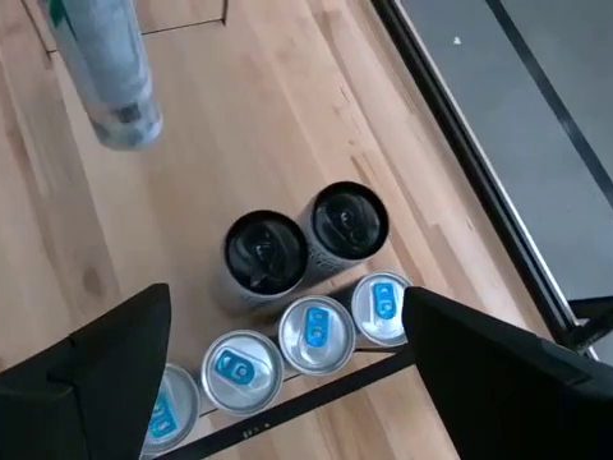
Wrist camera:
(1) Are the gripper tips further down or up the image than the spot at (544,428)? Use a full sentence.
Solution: In the image, the gripper tips appear further up.
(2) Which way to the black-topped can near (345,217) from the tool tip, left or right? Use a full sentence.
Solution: Relative to my fingers, the black-topped can near (345,217) is on my right.
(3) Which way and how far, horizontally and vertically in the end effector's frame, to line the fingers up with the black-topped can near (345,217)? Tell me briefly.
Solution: You'd move 47 mm to the right and 34 mm down.
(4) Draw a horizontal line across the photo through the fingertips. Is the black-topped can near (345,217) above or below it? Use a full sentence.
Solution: The black-topped can near (345,217) appears above the fingertips in the photo.
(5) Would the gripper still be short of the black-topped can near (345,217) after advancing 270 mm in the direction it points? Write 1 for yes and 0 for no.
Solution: 0
